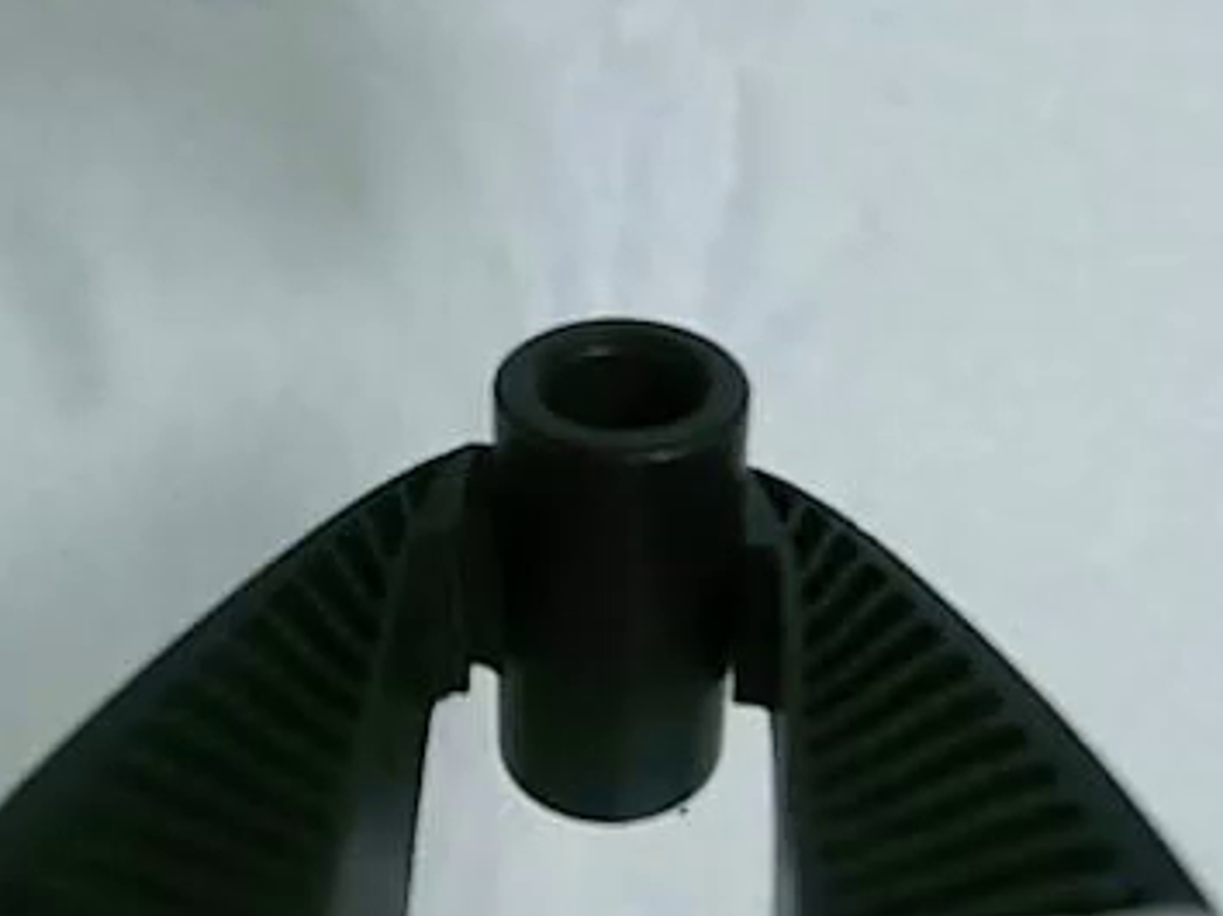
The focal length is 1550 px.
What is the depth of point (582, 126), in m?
0.171
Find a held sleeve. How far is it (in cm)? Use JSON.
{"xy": [627, 461], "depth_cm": 11.8}
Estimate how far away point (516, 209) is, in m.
0.173
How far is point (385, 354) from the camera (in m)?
0.176
